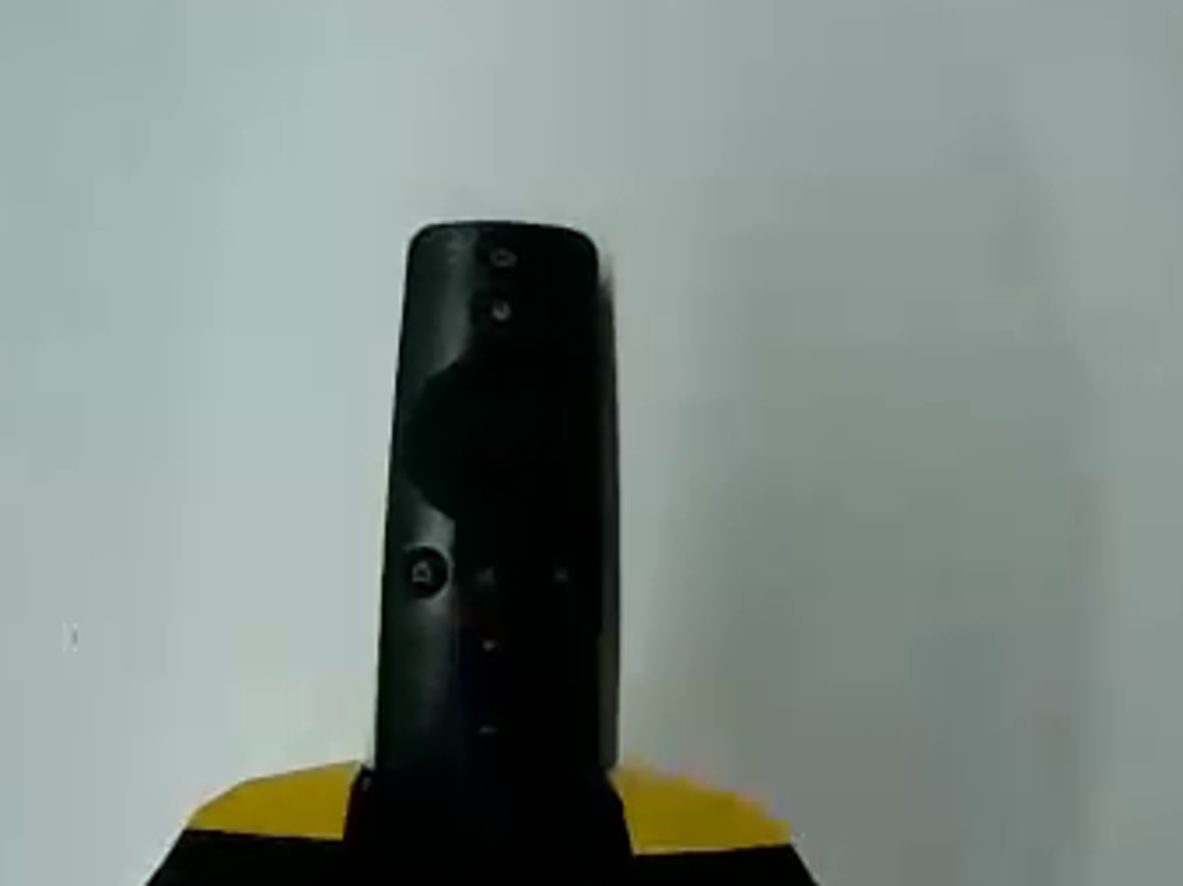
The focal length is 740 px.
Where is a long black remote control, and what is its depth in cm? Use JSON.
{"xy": [481, 800], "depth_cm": 10.0}
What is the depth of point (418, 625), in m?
0.112
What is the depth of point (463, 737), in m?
0.104
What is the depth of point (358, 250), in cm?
15.8
